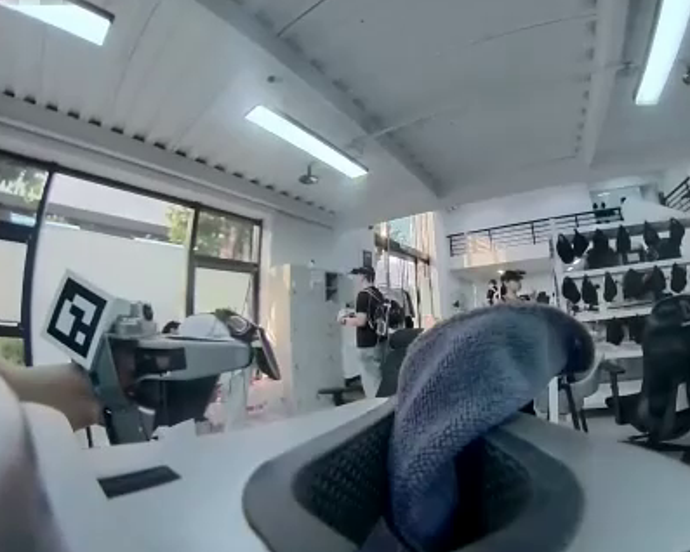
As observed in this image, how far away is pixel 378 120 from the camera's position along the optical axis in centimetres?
218.5

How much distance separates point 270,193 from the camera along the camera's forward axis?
3.580 m

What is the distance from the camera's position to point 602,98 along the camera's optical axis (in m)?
1.151

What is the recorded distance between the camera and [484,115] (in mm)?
1903

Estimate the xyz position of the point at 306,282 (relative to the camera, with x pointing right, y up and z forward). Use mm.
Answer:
(-507, -81, 3578)

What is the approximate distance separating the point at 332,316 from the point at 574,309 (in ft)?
10.165

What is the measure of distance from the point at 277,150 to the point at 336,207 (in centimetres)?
166.0

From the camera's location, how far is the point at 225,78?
174.0 centimetres

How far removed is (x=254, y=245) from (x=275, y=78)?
2.421 m

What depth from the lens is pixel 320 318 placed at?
3728 millimetres

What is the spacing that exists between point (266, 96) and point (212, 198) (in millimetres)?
1622

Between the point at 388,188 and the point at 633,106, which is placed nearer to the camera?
the point at 633,106

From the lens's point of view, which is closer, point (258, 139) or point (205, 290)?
point (258, 139)

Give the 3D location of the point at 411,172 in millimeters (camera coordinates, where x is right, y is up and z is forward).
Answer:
(695, 1159, 2736)

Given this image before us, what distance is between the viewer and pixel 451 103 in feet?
6.057

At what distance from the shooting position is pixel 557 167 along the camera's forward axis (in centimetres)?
238.8

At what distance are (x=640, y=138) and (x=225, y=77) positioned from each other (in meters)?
4.072

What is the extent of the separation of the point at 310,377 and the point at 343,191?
2581 millimetres

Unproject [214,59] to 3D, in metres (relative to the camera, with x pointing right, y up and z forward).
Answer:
(-1.020, 1.479, 1.548)

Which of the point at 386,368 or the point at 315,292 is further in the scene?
the point at 315,292

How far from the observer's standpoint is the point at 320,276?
3.762m
